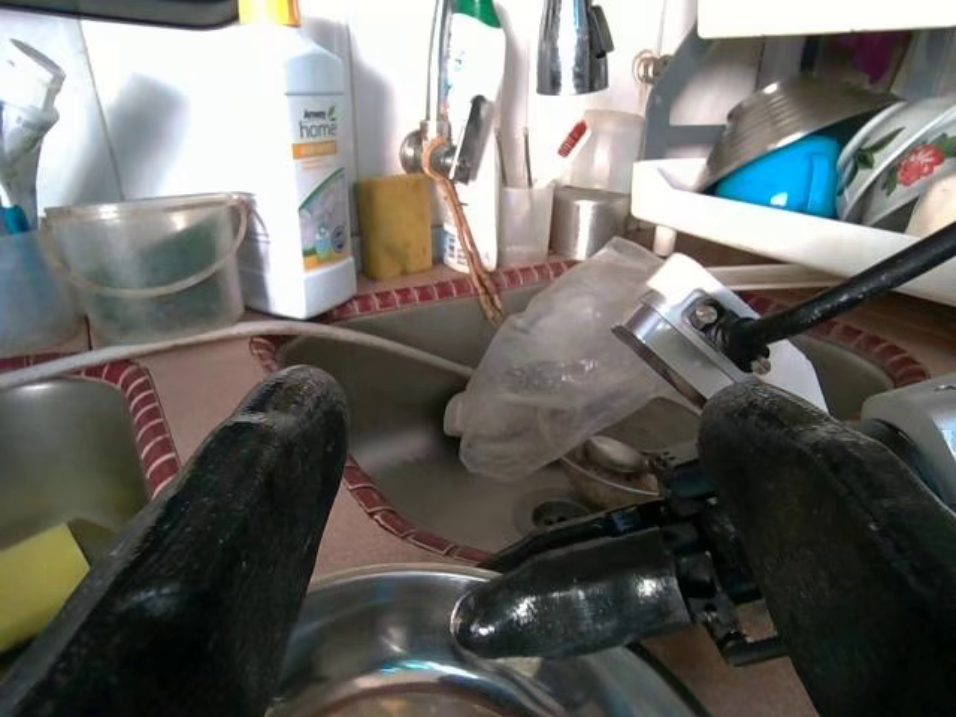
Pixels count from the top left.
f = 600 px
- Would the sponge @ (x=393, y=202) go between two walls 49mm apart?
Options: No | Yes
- No
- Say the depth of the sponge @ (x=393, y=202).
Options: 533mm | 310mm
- 533mm
